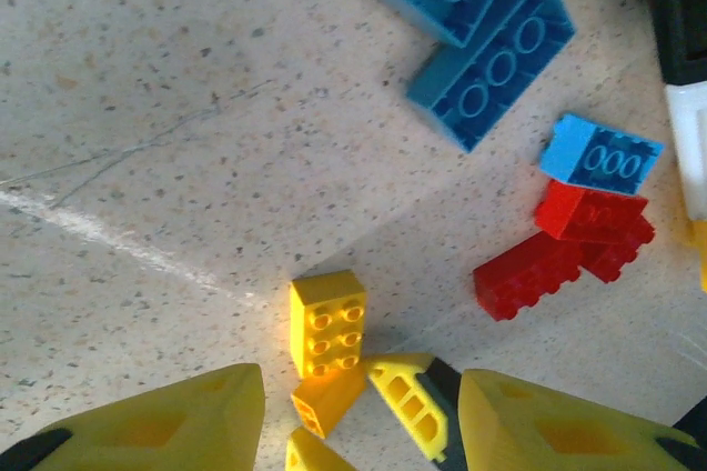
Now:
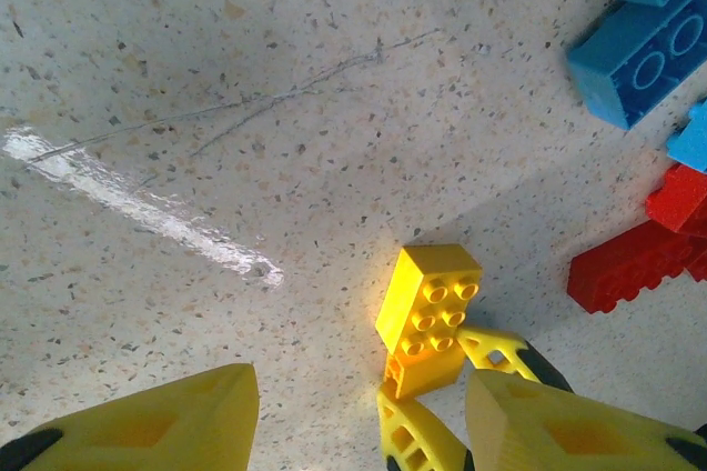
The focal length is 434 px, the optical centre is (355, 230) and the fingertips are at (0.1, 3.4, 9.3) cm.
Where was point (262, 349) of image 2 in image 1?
[165, 376]
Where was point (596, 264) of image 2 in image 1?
[494, 275]
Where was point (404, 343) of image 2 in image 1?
[309, 365]
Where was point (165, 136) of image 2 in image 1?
[23, 192]
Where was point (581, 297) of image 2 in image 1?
[488, 306]
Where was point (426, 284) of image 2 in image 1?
[310, 313]
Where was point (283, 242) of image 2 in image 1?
[162, 276]
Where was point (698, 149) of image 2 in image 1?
[562, 162]
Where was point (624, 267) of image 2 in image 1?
[519, 275]
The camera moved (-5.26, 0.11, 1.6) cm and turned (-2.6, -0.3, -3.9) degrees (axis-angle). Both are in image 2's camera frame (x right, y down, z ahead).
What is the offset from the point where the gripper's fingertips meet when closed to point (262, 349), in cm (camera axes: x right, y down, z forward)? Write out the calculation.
Same point in image 1: (165, 376)
Lens distortion: small
With the camera's turn undone = (165, 376) rotated by (2.6, 0.3, 3.9) degrees = (162, 341)
Parallax in x = 162 - 262 = -100 px
Pixels from centre = 162 - 355 = -193 px
Depth = (focal length * move right - pixels from centre * move ahead) / parallax = (434 * (-5.26) - (-193) * 1.6) / (-100) = (-2282.84 - (-308.8)) / (-100) = -1974.04 / (-100) = 19.7 cm
Right of the camera = (x - centre x) * depth / focal length = (262 - 355) * 19.7 / 434 = -4.2 cm
Down from the camera = (y - centre y) * depth / focal length = (349 - 230) * 19.7 / 434 = 5.4 cm
From the fingertips = (right, down, depth) - fingertips = (-4.2, 5.4, 19.7) - (0.1, 3.4, 9.3) = (-4.3, 2.0, 10.4) cm
Between the fingers? no
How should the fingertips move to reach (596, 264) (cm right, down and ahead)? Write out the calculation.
Same point in image 1: (494, 275)
Lens distortion: small
With the camera's turn undone = (494, 275) rotated by (2.6, 0.3, 3.9) degrees = (493, 265)
Parallax in x = 493 - 596 = -103 px
Pixels from centre = 493 - 355 = 138 px
Depth = (focal length * move right - pixels from centre * move ahead) / parallax = (434 * (-5.26) - 138 * 1.6) / (-103) = (-2282.84 - 220.8) / (-103) = -2503.64 / (-103) = 24.3 cm
Right of the camera: about 13.7 cm
Down from the camera: about 1.9 cm
From the fingertips = (right, down, depth) - fingertips = (13.7, 1.9, 24.3) - (0.1, 3.4, 9.3) = (13.6, -1.5, 15.0) cm
Between the fingers? no
